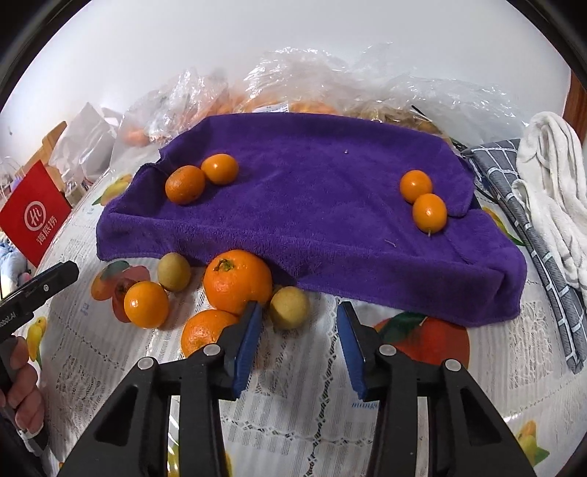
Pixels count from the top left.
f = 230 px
Q: If you stretched a string from pixel 137,184 straight to pixel 482,170, how long would it be (millimetres)?
A: 403 mm
Q: the depth at pixel 482,170 (millimetres)?
A: 207 mm
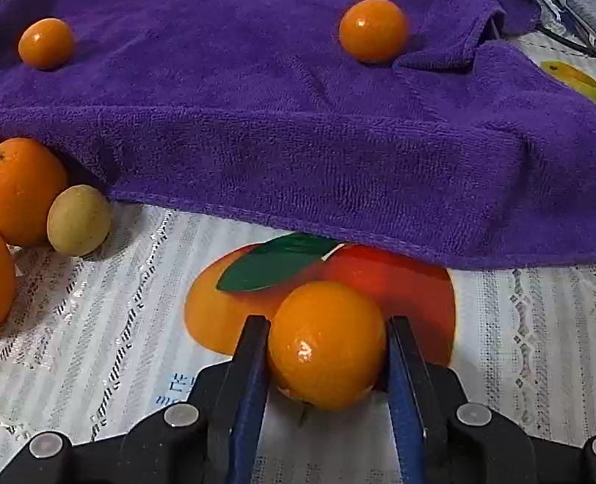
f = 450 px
Q: If you stretched a string from pixel 550,383 straight to pixel 457,265, how long would it be (millimetres)?
A: 47 mm
Q: the depth at pixel 409,438 (millimetres)?
A: 79 mm
